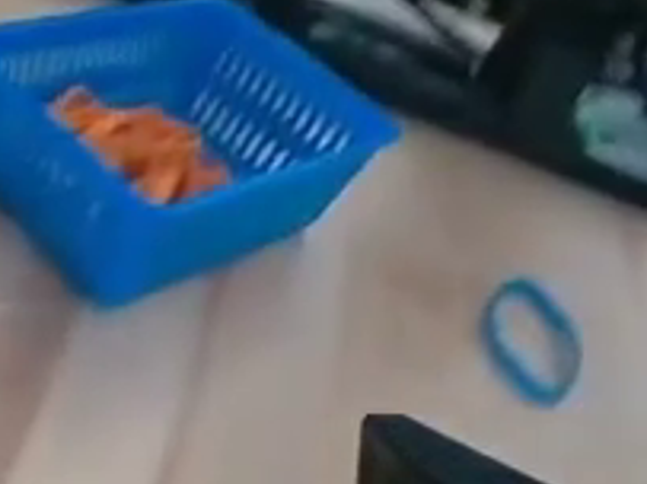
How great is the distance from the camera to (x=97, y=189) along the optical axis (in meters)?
0.343

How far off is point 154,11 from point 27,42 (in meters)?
0.072

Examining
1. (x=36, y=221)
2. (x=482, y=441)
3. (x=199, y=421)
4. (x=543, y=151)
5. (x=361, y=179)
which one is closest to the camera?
(x=199, y=421)

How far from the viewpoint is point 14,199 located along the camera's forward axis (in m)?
0.372

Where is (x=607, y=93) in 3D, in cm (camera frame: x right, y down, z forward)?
(14.8, -8.0, 62.0)

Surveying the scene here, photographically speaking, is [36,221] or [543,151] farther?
[543,151]

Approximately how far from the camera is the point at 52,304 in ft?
1.166

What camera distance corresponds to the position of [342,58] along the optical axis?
0.586 meters

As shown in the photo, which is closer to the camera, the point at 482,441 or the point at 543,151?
the point at 482,441

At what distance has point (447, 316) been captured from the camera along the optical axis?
0.461m

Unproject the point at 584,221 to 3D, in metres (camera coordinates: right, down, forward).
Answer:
(0.131, -0.010, 0.592)

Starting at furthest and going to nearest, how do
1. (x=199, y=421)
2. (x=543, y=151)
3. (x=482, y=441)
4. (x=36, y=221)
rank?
(x=543, y=151), (x=482, y=441), (x=36, y=221), (x=199, y=421)

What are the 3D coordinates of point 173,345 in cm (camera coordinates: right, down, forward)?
(-5.4, 3.7, 36.7)

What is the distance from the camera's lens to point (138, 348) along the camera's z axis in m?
0.358

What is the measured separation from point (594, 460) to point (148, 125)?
0.215 metres

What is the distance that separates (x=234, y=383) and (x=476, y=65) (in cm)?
30.4

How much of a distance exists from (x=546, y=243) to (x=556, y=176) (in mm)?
79

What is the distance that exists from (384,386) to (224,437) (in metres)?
0.082

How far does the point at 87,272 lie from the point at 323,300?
0.107 metres

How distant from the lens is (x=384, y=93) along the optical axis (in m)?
0.594

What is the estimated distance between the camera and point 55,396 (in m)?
0.323

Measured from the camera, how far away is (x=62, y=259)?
36.8 centimetres
